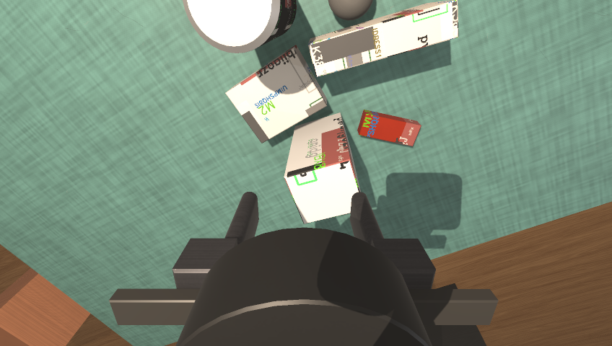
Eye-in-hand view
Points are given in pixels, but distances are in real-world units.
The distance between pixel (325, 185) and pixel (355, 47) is 4.3 in.
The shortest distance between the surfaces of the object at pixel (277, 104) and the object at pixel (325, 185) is 0.4 in.
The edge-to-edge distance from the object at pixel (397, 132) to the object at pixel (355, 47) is 2.2 in.
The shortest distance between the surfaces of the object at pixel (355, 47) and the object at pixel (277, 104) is 0.3 in.
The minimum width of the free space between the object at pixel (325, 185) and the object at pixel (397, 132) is 0.5 in.
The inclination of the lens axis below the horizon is 61°.
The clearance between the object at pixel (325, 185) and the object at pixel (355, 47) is 2.1 in.
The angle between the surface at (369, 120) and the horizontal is 1°.
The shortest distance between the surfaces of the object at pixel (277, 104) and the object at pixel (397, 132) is 1.7 in.
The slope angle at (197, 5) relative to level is 0°.
